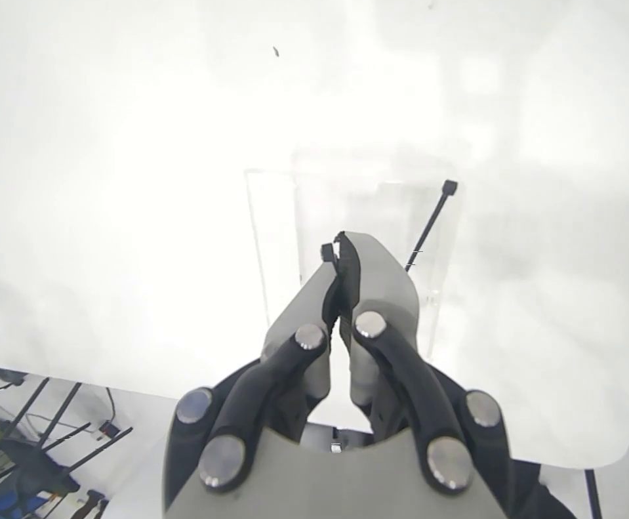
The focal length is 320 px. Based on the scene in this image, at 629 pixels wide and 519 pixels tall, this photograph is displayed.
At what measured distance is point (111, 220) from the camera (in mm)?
243

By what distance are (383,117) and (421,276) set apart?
0.293 feet

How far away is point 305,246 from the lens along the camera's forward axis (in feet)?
0.619

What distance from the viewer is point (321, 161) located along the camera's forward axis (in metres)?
0.158

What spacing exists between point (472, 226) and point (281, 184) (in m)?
0.107

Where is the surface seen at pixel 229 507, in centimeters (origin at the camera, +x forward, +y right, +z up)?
(6.3, -1.7, -5.2)

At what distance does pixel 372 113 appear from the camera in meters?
0.138

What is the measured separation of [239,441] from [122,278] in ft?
0.843

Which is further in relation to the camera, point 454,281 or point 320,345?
point 454,281

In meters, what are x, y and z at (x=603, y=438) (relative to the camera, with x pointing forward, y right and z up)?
(0.177, 0.196, -0.121)

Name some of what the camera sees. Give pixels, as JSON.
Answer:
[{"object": "zip tie", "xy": [328, 251]}]

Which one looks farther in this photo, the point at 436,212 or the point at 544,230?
the point at 544,230

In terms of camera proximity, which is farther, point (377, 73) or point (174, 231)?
point (174, 231)

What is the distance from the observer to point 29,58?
19.6cm

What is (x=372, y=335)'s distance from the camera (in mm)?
73

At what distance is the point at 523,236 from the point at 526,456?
0.187 metres

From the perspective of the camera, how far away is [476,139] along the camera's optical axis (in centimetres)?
12.6

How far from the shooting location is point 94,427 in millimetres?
2696
